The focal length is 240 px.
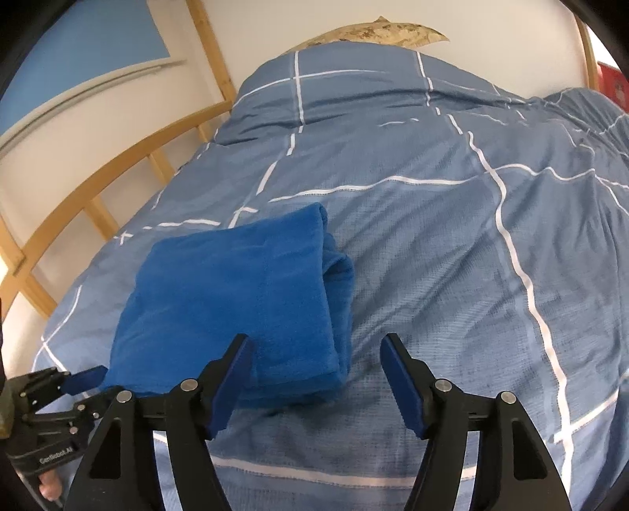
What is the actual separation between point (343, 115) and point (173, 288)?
51.7 centimetres

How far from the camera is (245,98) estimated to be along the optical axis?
525 millimetres

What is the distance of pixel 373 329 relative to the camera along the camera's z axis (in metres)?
0.159

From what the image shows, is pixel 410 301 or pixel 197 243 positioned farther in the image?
pixel 197 243

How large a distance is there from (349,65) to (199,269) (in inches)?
23.64

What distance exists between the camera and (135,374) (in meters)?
0.130

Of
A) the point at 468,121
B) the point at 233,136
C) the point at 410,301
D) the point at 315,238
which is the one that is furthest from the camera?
the point at 233,136

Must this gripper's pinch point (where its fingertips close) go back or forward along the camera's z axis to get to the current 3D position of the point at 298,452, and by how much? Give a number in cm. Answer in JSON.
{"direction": "back", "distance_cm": 2.3}

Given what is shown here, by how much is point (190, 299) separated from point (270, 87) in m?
0.594

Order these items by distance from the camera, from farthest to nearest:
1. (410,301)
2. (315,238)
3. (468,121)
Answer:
(468,121)
(410,301)
(315,238)

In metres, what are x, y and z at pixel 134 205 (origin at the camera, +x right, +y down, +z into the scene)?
(-0.558, -0.197, 0.563)

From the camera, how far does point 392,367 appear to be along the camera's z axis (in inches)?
3.71

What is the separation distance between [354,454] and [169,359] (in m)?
0.127

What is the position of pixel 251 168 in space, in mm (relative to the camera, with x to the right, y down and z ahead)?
(-119, -184, 398)

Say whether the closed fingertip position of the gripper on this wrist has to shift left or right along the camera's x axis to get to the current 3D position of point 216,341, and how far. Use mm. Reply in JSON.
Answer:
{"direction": "left", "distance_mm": 59}

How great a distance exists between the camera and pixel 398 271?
7.46 inches

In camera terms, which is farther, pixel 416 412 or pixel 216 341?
pixel 216 341

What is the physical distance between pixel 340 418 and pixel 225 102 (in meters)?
1.215

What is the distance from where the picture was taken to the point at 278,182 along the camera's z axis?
326mm

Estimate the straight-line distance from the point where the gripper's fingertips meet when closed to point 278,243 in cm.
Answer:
6.7

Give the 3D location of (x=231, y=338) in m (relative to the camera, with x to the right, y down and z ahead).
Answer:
(-0.048, 0.038, 0.125)

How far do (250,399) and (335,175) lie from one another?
0.866 ft

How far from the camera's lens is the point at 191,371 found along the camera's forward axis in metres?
0.120

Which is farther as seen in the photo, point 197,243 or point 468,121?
point 468,121

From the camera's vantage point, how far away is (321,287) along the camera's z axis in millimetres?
127

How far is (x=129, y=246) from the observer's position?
345mm

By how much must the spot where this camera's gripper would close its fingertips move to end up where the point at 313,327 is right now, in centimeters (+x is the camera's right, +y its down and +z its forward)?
(-0.3, -0.9, -1.3)
